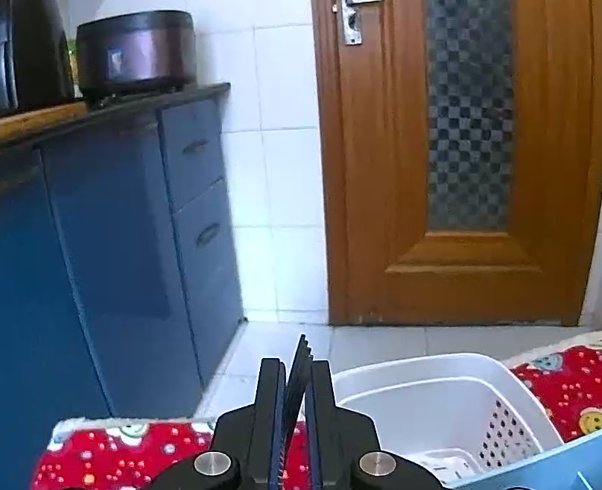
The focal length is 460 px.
Find which of the surface at x=433, y=50 and the surface at x=311, y=315 lies farther from the camera.
[1] the surface at x=311, y=315 [2] the surface at x=433, y=50

1

What is the depth value of the surface at x=387, y=355?
[1] 2.244m [2] 0.488m [3] 1.350m [4] 0.812m

3

Estimate how far from the lens the surface at x=11, y=172 is.
[1] 2.068m [2] 0.507m [3] 4.177m [4] 1.024m

2

How far is the surface at x=11, y=172 away from the surface at x=141, y=363?
[1] 0.723m [2] 0.496m [3] 0.340m [4] 0.234m

2

